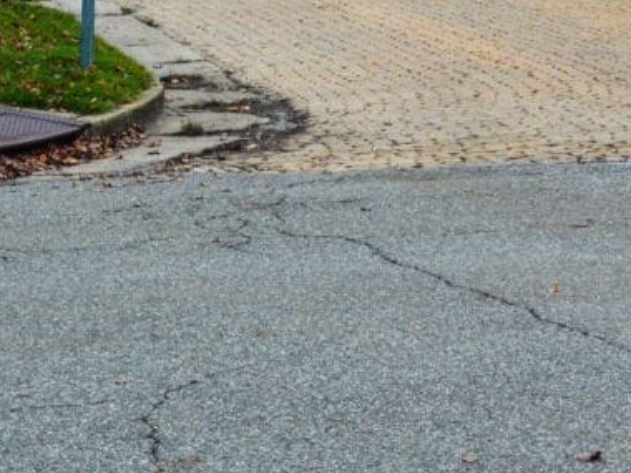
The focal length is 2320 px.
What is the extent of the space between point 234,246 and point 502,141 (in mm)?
3588

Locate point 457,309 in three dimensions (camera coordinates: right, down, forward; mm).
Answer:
(523, 270, 8547)

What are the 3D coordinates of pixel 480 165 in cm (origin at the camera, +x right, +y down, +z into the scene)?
(89, -38, 1242)

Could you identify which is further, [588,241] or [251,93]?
[251,93]

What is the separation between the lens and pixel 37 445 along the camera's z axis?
6.69 metres

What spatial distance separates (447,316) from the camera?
8425 millimetres

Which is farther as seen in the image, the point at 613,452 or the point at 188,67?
the point at 188,67

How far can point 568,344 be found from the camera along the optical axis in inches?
313

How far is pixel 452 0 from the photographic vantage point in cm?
2179

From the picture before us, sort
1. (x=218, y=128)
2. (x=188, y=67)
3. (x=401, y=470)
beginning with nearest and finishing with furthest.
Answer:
1. (x=401, y=470)
2. (x=218, y=128)
3. (x=188, y=67)

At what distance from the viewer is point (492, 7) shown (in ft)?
69.5

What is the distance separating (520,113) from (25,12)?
6.19 m

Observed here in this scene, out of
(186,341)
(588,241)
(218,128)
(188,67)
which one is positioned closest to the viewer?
(186,341)

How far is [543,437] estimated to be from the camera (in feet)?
22.0

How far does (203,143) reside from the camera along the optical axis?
1350cm

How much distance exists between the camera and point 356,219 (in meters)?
10.7

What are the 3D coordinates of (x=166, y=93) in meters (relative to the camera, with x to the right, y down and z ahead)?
(-0.99, -0.95, 15.54)

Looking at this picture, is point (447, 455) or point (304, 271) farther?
point (304, 271)

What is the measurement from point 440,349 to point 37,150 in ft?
18.6

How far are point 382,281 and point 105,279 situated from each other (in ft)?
3.59

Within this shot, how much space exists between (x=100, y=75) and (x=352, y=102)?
65.5 inches

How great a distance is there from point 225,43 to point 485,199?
7.49 m

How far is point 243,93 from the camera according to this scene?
1558 cm
